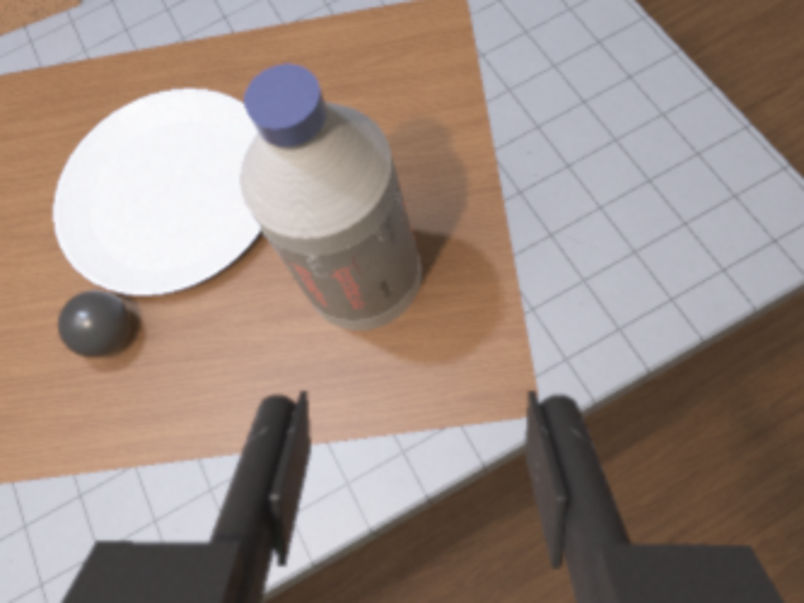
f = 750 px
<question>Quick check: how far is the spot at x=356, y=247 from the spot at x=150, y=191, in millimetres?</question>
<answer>About 210 millimeters</answer>
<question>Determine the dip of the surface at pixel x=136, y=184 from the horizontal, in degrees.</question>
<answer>About 0 deg</answer>
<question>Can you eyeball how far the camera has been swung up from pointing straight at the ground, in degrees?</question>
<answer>About 23 deg</answer>
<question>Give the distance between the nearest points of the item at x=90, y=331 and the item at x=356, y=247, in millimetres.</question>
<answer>About 103 millimeters</answer>
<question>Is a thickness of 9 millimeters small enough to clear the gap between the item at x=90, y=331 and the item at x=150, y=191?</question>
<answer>No</answer>
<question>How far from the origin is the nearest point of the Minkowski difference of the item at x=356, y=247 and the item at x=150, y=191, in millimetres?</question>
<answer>About 33 millimeters</answer>
